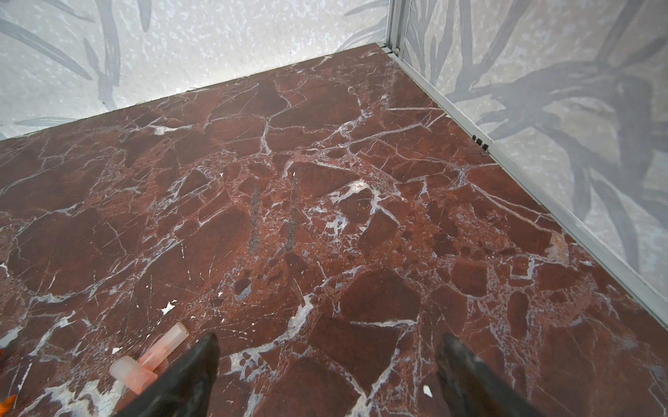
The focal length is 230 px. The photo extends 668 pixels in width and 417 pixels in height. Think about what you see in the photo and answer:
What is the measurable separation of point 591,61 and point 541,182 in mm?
137

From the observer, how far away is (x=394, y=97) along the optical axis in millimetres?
386

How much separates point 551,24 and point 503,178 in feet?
0.555

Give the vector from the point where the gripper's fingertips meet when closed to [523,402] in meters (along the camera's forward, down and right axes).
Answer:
(-0.033, -0.004, 0.053)

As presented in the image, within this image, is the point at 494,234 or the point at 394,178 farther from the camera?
the point at 394,178

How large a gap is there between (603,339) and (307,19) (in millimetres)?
590

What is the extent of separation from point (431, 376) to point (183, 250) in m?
0.270

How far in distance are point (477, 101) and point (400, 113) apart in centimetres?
13.8

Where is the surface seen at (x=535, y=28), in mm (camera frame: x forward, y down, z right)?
(284, -206, 255)

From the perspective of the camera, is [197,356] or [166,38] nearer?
[197,356]

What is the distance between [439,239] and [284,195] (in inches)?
7.29

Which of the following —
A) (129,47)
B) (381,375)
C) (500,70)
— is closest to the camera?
(381,375)

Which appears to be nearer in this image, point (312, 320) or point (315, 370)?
point (315, 370)

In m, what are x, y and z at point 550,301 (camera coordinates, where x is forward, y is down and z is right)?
(0.207, 0.075, 0.199)

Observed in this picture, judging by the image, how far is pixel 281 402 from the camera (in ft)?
0.607

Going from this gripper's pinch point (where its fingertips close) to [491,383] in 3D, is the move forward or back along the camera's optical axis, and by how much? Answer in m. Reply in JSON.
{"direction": "back", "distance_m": 0.028}

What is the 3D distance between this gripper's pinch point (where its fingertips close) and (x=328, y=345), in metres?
0.124

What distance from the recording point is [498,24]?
323mm

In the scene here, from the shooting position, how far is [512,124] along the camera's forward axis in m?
0.340

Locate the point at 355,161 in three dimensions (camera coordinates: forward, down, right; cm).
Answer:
(31.8, -6.2, 4.0)

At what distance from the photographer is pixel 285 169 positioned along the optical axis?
321mm

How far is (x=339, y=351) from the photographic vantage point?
7.89 inches

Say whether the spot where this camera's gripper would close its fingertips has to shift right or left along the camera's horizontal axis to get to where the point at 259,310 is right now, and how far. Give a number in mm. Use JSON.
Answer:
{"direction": "left", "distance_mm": 61}

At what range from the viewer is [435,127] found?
33.9 cm

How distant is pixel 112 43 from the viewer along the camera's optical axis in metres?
0.404

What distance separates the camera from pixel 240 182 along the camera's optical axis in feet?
1.031

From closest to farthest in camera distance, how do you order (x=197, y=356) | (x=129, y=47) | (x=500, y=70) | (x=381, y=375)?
(x=197, y=356)
(x=381, y=375)
(x=500, y=70)
(x=129, y=47)
